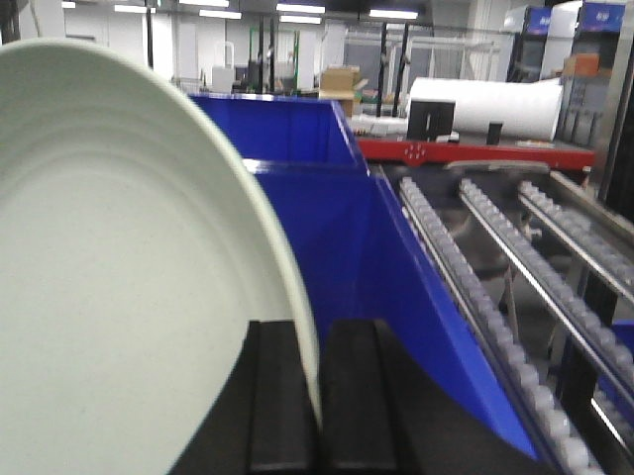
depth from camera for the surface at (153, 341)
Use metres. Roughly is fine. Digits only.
0.18
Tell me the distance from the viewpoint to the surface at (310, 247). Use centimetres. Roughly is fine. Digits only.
71
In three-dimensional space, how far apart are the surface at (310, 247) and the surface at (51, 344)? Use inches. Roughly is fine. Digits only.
20
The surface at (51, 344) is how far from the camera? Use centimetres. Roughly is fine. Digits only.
20
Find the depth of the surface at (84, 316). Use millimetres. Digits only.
194
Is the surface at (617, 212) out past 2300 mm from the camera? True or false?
False
